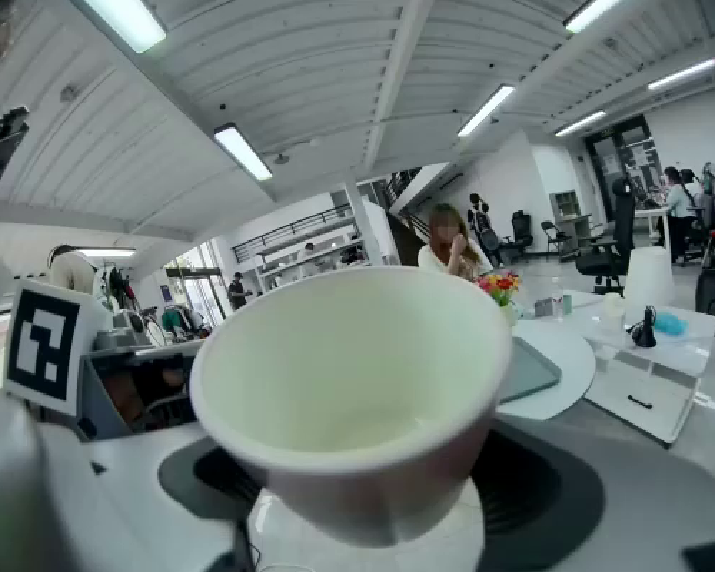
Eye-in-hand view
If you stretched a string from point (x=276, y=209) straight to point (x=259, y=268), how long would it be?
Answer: around 1.19 m
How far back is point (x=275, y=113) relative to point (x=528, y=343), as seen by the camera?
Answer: around 1.50 m
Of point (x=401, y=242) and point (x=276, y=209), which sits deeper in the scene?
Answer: point (x=401, y=242)
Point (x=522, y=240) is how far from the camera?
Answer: around 4.02 m
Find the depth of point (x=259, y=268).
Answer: around 3.80 m
